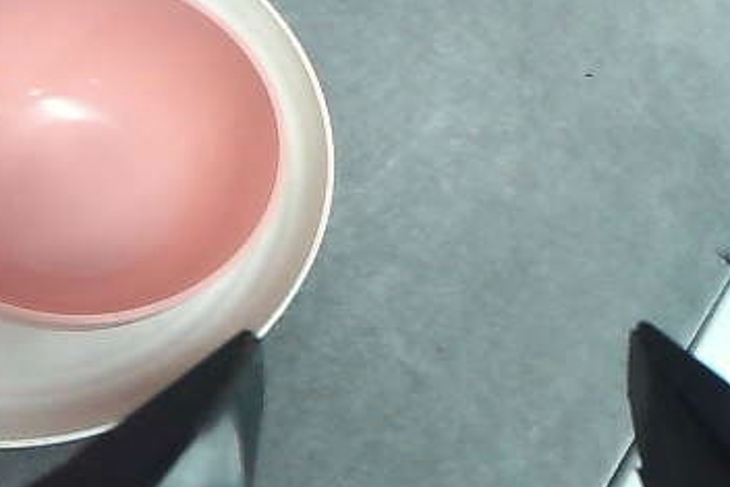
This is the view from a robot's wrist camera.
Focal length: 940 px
[INFO] end effector lateral offset to the bowl at pixel (71, 133): left by 136 millimeters
[INFO] the bowl at pixel (71, 133) distance from viewpoint: 337 millimeters
